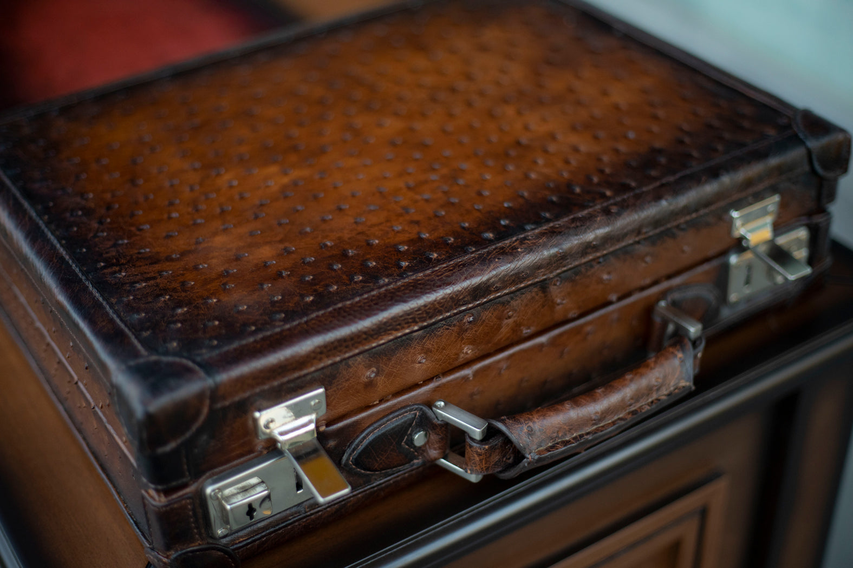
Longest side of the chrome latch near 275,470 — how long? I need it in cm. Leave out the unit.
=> 7.0
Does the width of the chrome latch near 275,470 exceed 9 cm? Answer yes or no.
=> no
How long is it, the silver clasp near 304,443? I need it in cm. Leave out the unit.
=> 4.2
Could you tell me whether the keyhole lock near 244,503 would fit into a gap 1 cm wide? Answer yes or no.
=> no
